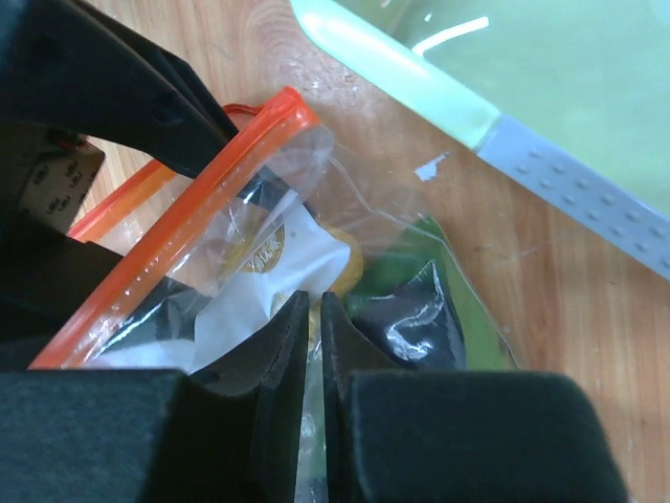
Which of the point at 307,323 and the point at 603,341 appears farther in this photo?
the point at 603,341

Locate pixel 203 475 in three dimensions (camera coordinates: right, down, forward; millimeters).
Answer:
(-14, 25, 44)

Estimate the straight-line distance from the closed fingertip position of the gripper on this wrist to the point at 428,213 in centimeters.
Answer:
6.9

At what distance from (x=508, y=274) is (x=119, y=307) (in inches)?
6.00

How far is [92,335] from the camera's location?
4.28 inches

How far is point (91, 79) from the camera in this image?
0.254ft

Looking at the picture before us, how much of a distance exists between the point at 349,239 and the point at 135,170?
0.14 metres

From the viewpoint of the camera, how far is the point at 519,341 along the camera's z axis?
0.18 meters

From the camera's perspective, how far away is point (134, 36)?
113mm

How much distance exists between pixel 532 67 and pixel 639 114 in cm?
4.3

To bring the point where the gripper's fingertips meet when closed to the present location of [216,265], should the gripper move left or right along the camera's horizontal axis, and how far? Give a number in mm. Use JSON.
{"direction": "left", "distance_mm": 30}

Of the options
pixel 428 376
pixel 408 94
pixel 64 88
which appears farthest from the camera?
pixel 408 94

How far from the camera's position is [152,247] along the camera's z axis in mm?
109

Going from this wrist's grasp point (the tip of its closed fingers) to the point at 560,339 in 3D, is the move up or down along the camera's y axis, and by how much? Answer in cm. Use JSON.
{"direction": "down", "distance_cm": 2.0}

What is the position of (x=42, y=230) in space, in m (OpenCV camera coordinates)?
(-0.096, -0.006, 0.134)

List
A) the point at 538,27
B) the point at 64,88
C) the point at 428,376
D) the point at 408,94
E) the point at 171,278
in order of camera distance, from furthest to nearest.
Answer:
the point at 538,27, the point at 171,278, the point at 408,94, the point at 64,88, the point at 428,376

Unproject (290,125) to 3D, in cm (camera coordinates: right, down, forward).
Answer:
(-1.1, -3.4, 11.2)

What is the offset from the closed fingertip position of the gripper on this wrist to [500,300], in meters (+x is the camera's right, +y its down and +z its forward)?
(0.082, 0.004, 0.034)

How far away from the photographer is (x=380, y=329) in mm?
134

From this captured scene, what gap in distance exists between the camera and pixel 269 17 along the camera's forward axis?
18.3cm

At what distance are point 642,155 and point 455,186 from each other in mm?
69

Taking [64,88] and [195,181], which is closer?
[64,88]

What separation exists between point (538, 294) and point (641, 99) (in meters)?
0.09

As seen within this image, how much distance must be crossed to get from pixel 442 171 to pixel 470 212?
0.071 ft

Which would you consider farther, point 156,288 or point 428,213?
point 428,213

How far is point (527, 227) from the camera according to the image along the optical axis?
0.17 m

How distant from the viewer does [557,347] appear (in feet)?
0.59
